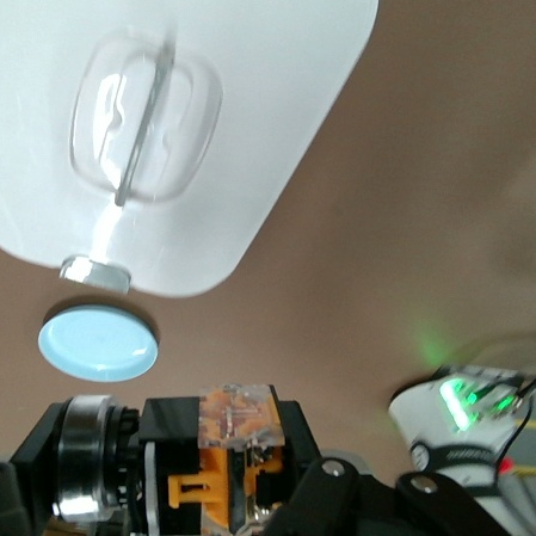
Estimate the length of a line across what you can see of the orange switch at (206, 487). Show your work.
Physical size ≈ 1.5 cm
Opposite edges: (168, 487), (227, 487)
Size in the image = 227 - 168 = 59 px
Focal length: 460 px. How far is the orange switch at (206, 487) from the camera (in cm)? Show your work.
Depth = focal length * physical size / size in the image = 460 * 1.5 / 59 = 11.7 cm
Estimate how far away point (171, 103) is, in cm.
32.1
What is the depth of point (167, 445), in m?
0.12
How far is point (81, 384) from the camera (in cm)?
84.5
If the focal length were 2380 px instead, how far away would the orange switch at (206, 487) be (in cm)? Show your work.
Depth = focal length * physical size / size in the image = 2380 * 1.5 / 59 = 60.5 cm
